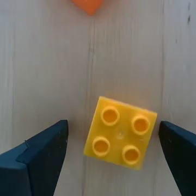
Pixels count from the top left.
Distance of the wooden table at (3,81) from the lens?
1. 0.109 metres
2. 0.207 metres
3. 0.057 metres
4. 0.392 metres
1
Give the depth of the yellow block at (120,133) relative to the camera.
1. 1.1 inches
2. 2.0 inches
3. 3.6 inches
3
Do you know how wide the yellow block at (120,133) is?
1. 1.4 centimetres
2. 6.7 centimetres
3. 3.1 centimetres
3
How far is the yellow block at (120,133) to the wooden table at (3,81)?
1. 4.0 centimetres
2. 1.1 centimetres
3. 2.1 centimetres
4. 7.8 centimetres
4
